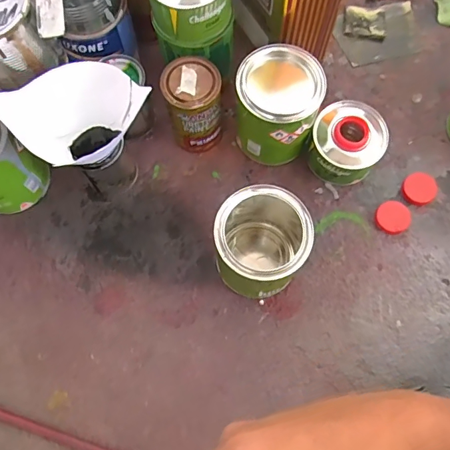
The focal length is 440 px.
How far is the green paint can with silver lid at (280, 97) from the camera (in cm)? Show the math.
Edges: (280, 43), (280, 165)
Actual size ≈ 16.4 cm
Size in the image = 165 - 43 = 122 px
Distance = focal length · actual size / size in the image = 440 · 16.4 / 122 = 59.1 cm
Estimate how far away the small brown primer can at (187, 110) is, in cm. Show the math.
Edges: (192, 56), (192, 152)
Actual size ≈ 13.2 cm
Size in the image = 152 - 56 = 96 px
Distance = focal length · actual size / size in the image = 440 · 13.2 / 96 = 60.5 cm
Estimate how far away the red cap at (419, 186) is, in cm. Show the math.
Edges: (401, 188), (438, 188)
Actual size ≈ 5.3 cm
Size in the image = 438 - 401 = 37 px
Distance = focal length · actual size / size in the image = 440 · 5.3 / 37 = 63.0 cm
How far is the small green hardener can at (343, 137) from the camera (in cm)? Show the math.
Edges: (347, 100), (347, 185)
Actual size ≈ 12.1 cm
Size in the image = 185 - 100 = 85 px
Distance = focal length · actual size / size in the image = 440 · 12.1 / 85 = 62.6 cm
